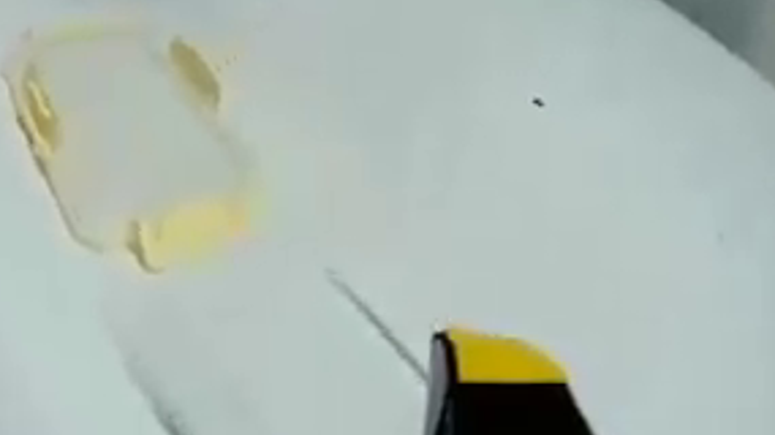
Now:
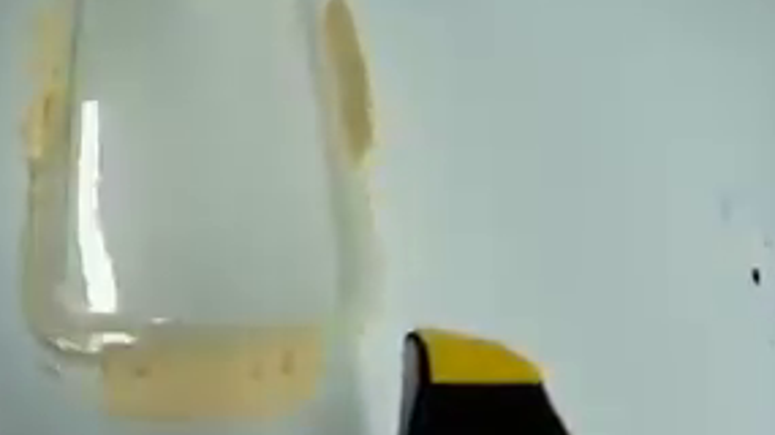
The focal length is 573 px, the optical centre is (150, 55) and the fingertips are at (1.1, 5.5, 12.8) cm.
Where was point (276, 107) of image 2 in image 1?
[160, 104]
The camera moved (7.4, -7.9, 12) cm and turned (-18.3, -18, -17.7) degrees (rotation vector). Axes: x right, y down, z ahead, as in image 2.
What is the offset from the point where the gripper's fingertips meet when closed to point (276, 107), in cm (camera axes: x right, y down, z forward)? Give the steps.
In image 1: (160, 104)
Lens distortion: small
With the camera's turn undone = (160, 104) rotated by (18.3, 18, 17.7) degrees = (361, -52)
Shift in y = -52 - 107 = -159 px
Pixels from centre = -52 - 55 = -107 px
Depth = (focal length × move down - pixels from centre × move ahead) / shift = (573 × (-7.9) - (-107) × 12) / (-159) = (-4526.7 - (-1284)) / (-159) = -3242.7 / (-159) = 20.4 cm
Right of the camera = (x - centre x) × depth / focal length = (276 - 150) × 20.4 / 573 = 4.5 cm
Down from the camera = (y - centre y) × depth / focal length = (107 - 55) × 20.4 / 573 = 1.9 cm
From the fingertips = (right, down, depth) - fingertips = (4.5, 1.9, 20.4) - (1.1, 5.5, 12.8) = (3.4, -3.6, 7.6) cm
Between the fingers? no
